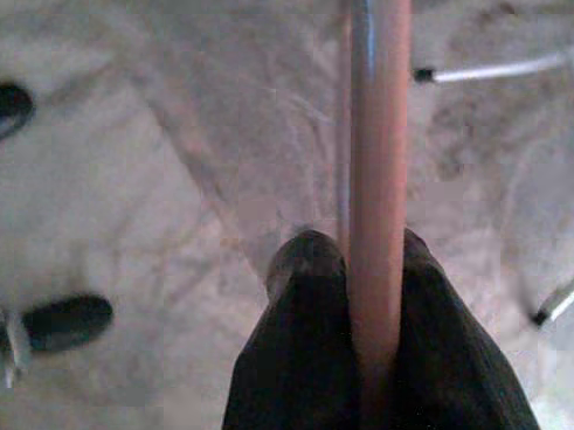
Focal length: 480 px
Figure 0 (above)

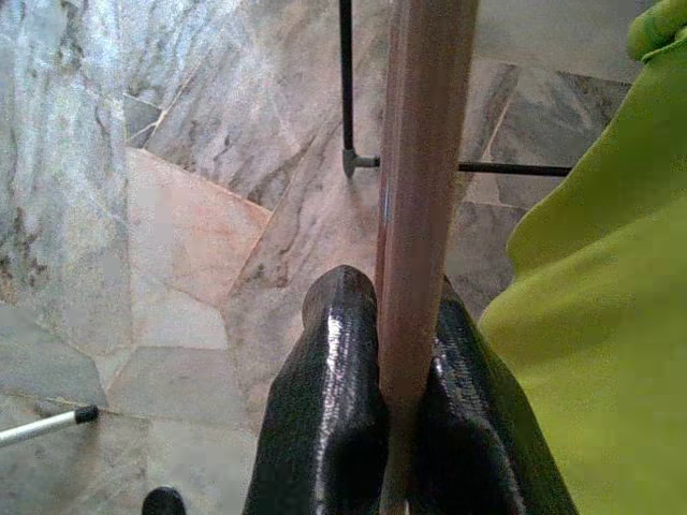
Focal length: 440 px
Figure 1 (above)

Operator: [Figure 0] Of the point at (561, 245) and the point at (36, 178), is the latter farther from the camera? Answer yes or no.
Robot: no
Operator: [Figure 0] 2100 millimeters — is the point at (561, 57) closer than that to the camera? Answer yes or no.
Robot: yes
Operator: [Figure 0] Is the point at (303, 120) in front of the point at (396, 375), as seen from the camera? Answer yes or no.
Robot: no
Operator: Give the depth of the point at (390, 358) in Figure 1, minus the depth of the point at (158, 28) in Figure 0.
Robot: -681 millimeters
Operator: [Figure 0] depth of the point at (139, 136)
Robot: 719 millimeters
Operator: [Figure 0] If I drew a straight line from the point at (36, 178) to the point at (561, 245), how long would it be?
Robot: 896 millimeters
